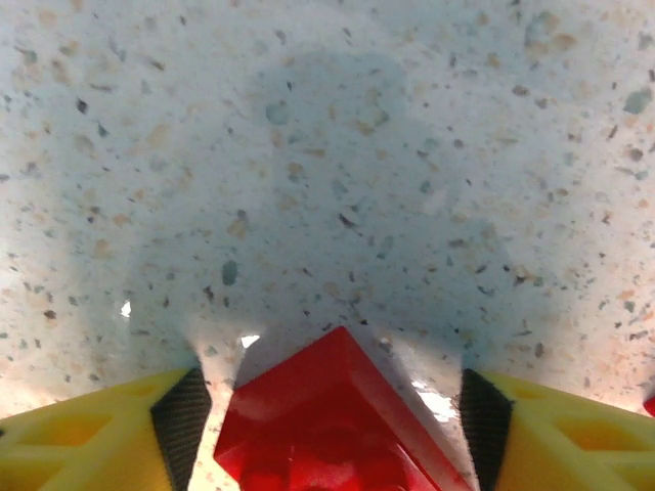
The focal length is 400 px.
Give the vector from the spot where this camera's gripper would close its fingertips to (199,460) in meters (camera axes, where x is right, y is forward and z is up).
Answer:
(-0.034, 0.006, -0.020)

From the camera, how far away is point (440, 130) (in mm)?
75

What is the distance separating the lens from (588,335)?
0.089 m

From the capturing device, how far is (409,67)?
71mm

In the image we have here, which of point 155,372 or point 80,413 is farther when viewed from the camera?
point 155,372

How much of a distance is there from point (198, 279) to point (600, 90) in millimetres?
86

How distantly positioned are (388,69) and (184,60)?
3.7 centimetres

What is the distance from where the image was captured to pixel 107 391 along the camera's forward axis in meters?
0.076

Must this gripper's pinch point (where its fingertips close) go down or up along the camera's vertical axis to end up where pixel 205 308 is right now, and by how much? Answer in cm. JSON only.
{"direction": "up", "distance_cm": 2.1}

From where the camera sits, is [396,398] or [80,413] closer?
[80,413]

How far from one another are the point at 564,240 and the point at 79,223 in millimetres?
99

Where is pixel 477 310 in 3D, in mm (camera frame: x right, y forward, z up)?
(33, 87, -14)

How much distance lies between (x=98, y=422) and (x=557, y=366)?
0.316 feet

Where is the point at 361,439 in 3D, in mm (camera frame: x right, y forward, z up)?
(7, 76, -37)

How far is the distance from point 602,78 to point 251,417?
94 millimetres

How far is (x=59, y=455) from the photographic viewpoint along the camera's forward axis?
2.25 inches

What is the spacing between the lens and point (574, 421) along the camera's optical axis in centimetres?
6.8

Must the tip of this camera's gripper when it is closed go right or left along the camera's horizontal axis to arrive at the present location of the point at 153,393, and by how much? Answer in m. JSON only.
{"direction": "left", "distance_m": 0.035}

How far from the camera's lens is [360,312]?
8.7cm

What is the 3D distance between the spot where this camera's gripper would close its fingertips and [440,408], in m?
0.026

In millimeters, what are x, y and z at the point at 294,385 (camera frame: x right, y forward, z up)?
(-7, 81, -29)

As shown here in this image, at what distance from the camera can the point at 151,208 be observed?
0.259 ft

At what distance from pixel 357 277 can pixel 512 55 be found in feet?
0.166

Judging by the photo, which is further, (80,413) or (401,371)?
(401,371)

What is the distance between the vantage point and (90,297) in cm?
8.5
